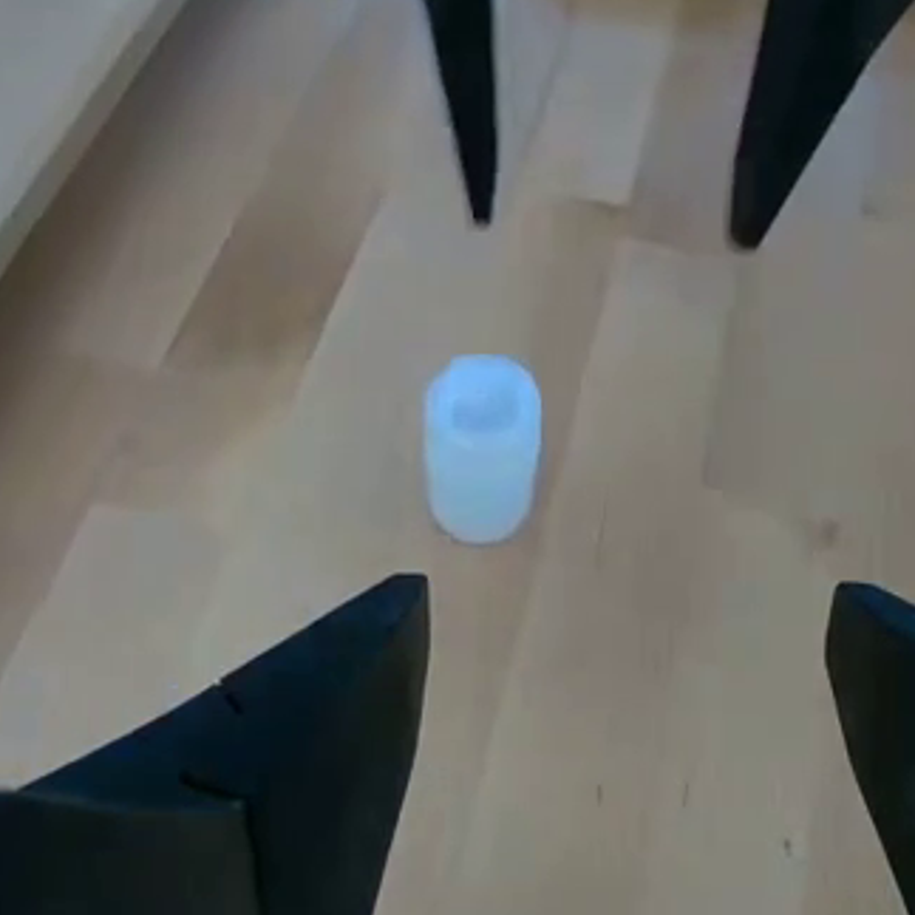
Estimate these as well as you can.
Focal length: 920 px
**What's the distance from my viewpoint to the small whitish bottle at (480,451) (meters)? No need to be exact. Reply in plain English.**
Estimated at 0.25 metres.

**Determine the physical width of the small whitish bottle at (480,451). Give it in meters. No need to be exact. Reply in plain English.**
It measures about 0.03 metres.

